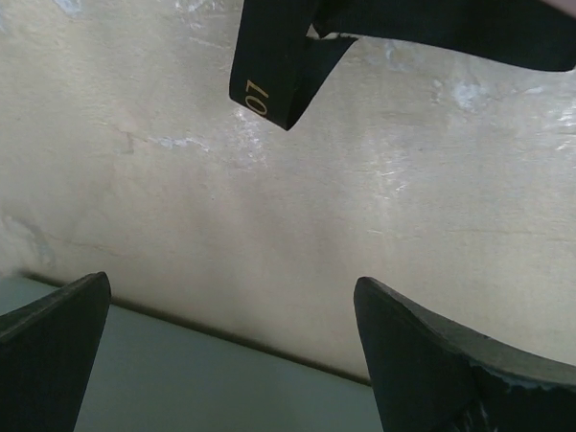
Tell me how far into the scene the spot at (549, 263) sits, measured from the camera. (Unit: m) Answer: I'd say 0.215 m.
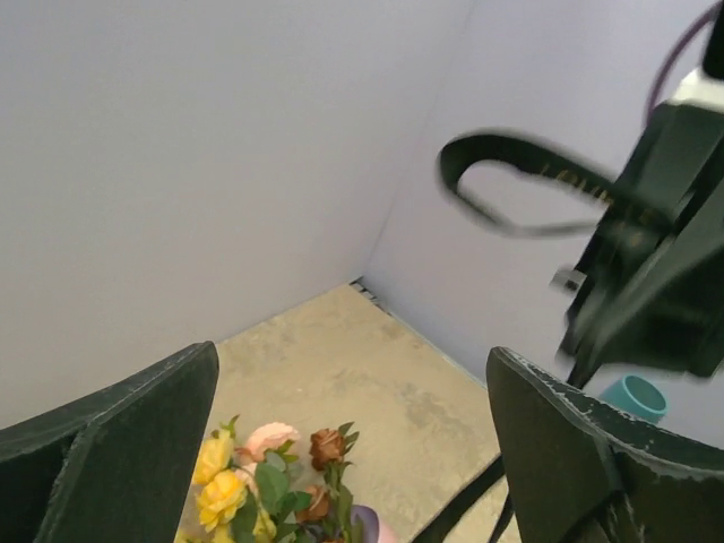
Tell me how far into the scene the spot at (304, 402) sits, measured from the camera. (Unit: m) Answer: I'd say 0.742 m.
